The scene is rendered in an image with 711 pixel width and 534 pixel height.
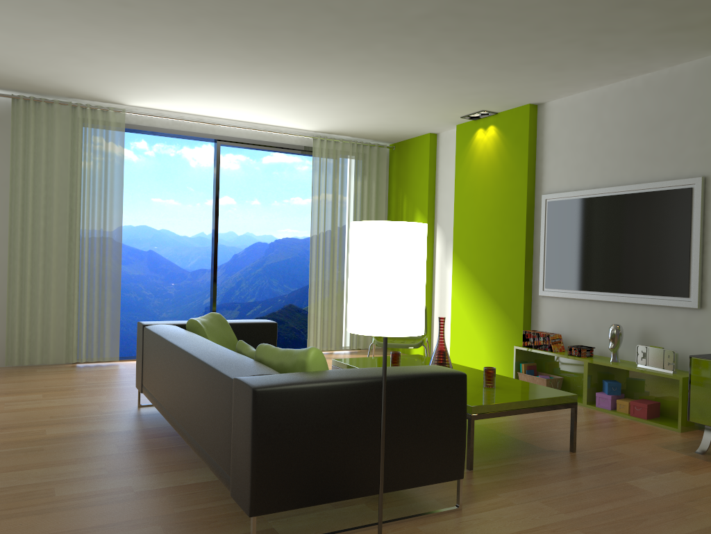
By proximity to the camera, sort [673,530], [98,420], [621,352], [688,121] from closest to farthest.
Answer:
[673,530] → [98,420] → [688,121] → [621,352]

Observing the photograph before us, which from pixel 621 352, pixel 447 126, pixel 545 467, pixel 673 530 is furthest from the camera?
pixel 447 126

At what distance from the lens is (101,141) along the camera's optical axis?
620 centimetres

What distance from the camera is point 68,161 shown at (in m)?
6.03

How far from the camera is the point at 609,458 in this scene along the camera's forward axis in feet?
11.8

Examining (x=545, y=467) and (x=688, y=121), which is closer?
(x=545, y=467)

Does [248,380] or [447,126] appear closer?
[248,380]

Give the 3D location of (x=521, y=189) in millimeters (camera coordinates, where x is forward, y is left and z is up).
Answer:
(5844, -1578, 735)

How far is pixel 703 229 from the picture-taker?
4.38m

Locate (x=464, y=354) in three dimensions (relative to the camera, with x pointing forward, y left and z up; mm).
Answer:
(6545, -1155, -934)

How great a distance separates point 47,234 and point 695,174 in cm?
568

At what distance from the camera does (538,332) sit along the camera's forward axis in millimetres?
5513

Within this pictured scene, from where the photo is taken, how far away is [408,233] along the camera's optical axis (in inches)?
83.5

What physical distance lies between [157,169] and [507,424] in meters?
10.2

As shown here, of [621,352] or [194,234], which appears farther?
[194,234]

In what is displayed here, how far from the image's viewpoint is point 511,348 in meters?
5.92

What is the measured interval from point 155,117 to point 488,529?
212 inches

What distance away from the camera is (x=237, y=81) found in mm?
5315

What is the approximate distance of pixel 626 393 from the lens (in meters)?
4.87

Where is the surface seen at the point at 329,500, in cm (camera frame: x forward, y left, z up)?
(244, 10, -92)

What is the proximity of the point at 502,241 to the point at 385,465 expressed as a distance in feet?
12.8

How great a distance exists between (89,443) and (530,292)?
13.1 feet

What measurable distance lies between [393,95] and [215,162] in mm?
2363
